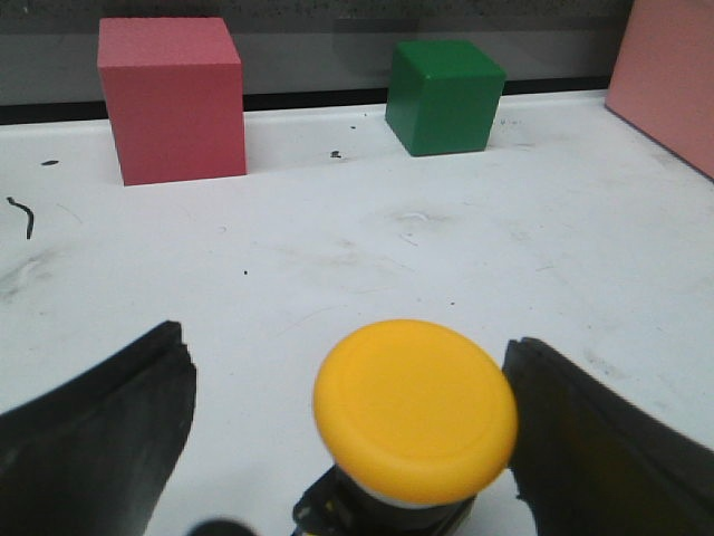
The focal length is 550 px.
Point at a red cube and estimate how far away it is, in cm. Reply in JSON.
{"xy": [170, 72], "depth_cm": 23.8}
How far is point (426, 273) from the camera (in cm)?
24.0
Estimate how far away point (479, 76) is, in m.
0.295
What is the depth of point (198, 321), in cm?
20.5
